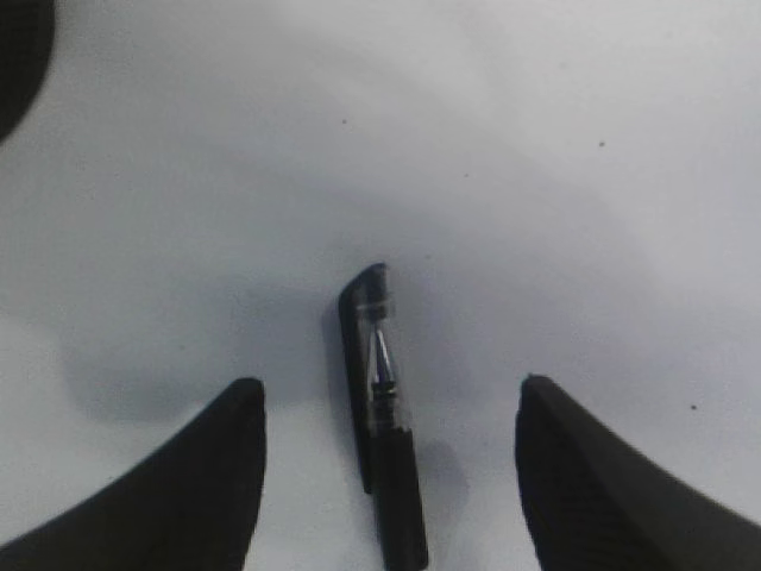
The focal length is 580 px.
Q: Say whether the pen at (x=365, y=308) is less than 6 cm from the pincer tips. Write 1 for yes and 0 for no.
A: 1
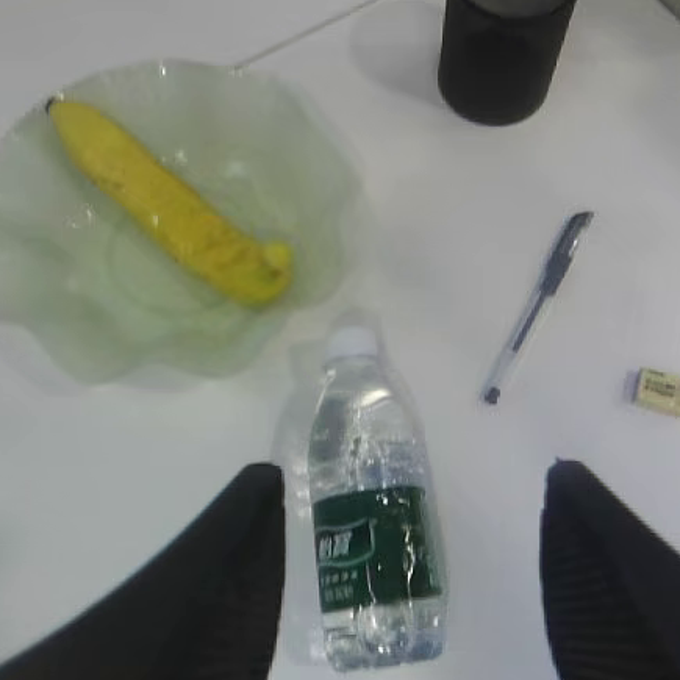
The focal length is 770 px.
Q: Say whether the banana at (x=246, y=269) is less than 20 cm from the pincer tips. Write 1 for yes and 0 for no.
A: 0
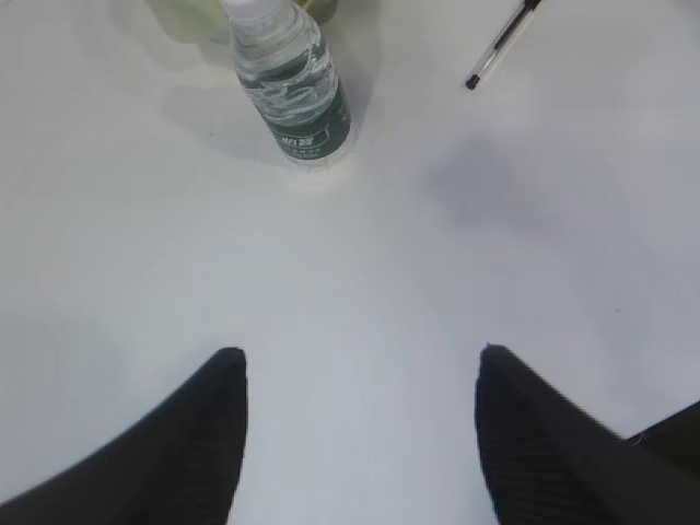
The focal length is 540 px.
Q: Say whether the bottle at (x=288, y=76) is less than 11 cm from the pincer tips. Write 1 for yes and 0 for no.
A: 0
